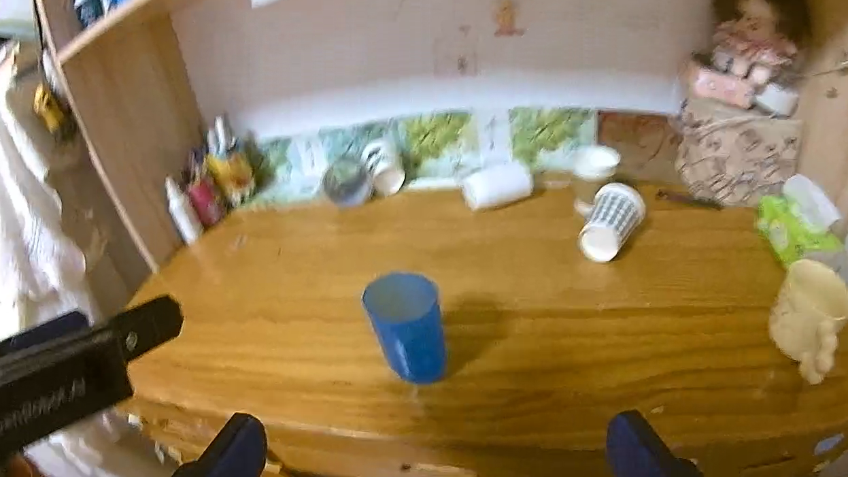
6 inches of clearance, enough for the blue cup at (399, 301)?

yes

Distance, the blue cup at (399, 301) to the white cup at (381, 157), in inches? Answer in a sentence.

The distance separating the blue cup at (399, 301) and the white cup at (381, 157) is roughly 16.2 inches.

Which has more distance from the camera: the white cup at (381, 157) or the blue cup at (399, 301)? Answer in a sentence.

Of the blue cup at (399, 301) and the white cup at (381, 157), the one with the larger depth is the white cup.

